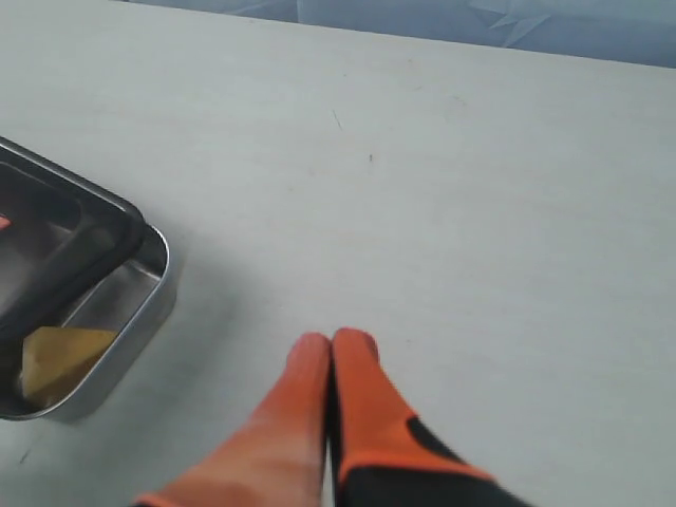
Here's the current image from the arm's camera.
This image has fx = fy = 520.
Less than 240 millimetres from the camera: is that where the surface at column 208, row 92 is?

No

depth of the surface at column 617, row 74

Around 566 millimetres

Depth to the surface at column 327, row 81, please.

Around 557 millimetres

